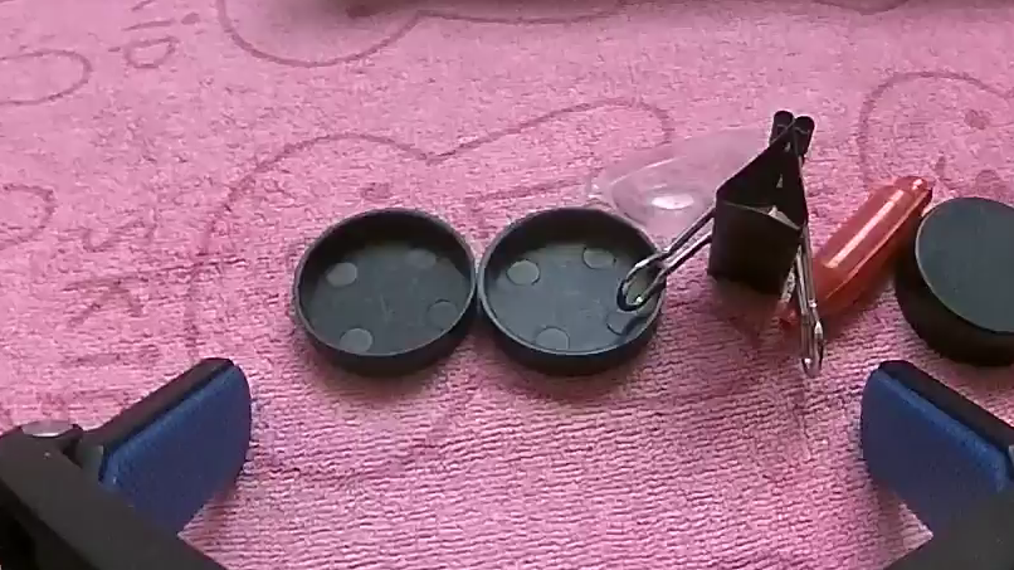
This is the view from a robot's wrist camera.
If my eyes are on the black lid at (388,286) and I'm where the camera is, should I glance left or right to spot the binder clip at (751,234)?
right
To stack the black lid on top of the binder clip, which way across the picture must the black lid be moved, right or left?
right
